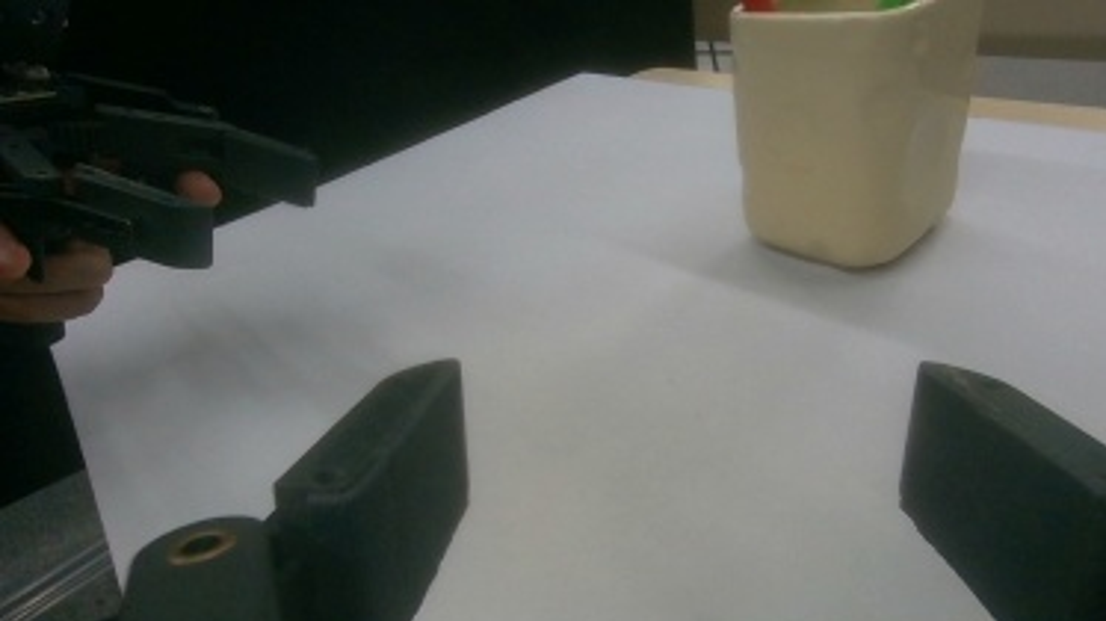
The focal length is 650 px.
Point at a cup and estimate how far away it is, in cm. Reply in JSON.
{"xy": [856, 72], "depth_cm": 24.0}
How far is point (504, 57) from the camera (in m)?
1.044
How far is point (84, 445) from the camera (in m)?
0.296
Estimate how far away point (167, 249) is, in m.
0.220
